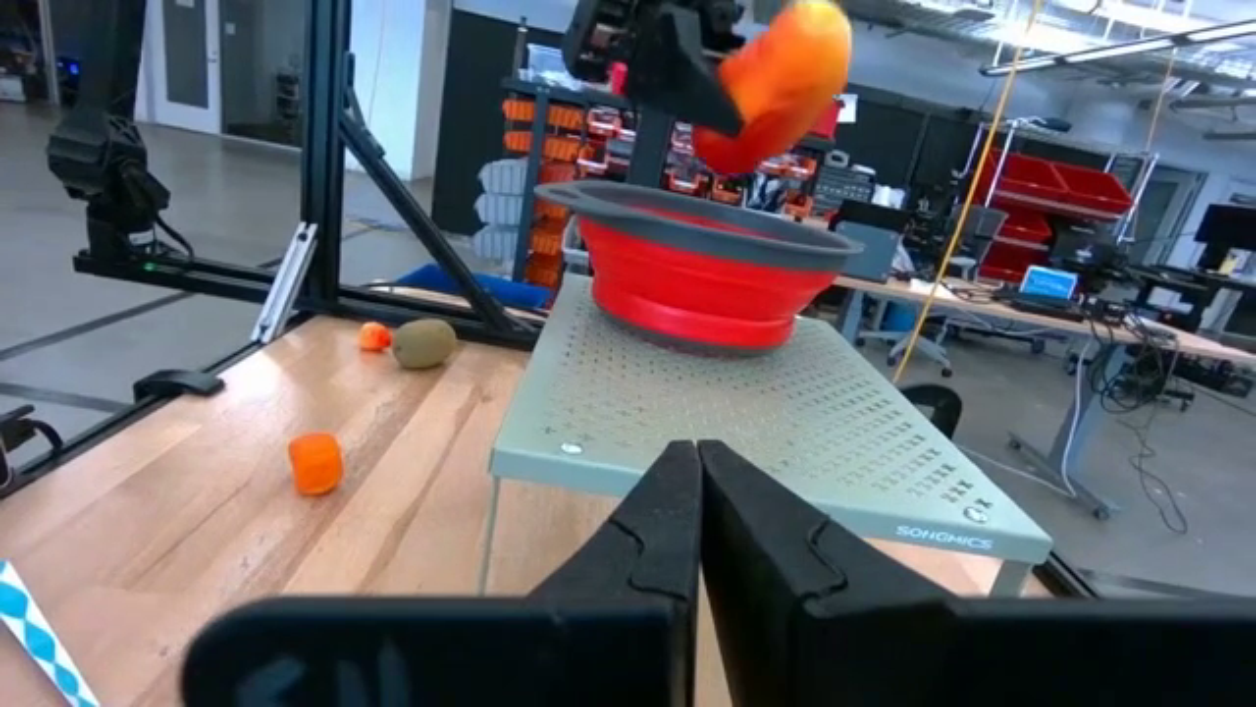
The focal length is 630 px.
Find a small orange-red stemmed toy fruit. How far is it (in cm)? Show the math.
Location: (782, 77)
Edge pixels: (742, 52), (808, 127)
Size in the image = sqrt((808 - 742)^2 + (127 - 52)^2) = 100 px
Real size ≈ 5.5 cm
Depth = focal length * real size / size in the image = 630 * 5.5 / 100 = 34.6 cm
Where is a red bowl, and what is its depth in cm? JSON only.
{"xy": [713, 268], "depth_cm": 35.4}
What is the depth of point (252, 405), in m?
0.531
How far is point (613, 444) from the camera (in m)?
0.261
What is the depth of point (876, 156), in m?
4.696
